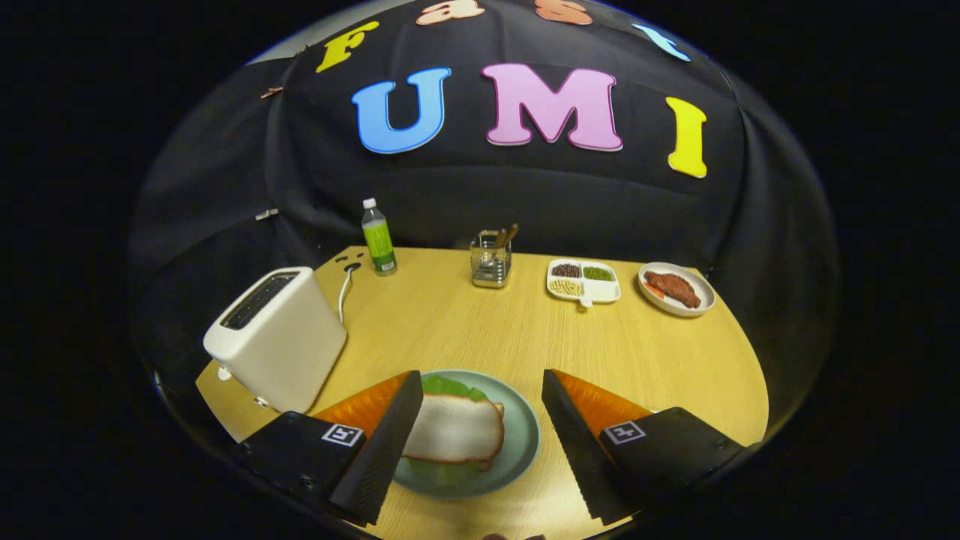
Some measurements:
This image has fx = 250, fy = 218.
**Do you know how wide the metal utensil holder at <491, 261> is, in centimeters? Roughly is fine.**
8 cm

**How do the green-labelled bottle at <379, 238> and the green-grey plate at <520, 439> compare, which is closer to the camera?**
the green-grey plate

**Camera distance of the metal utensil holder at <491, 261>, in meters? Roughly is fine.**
0.51 m

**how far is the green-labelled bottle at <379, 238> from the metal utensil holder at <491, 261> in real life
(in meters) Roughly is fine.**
0.28 m

